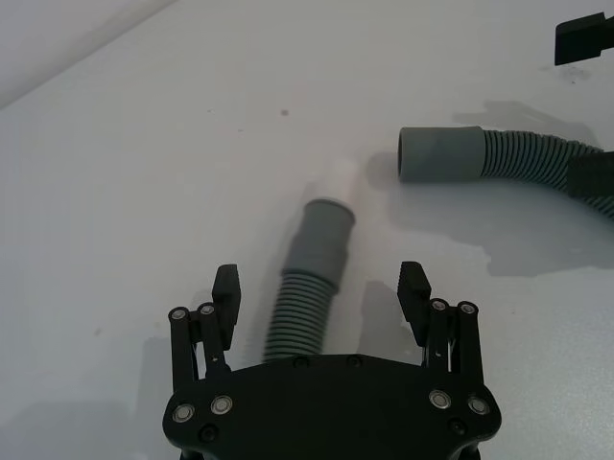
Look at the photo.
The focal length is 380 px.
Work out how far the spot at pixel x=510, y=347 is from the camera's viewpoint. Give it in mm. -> It's 153 mm away.
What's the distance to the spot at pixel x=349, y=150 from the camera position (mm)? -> The depth is 215 mm.
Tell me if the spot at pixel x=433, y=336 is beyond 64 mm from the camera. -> Yep.
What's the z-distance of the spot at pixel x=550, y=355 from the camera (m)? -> About 0.153 m from the camera.
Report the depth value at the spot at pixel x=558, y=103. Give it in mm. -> Looks like 235 mm.
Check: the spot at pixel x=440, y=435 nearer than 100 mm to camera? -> Yep.
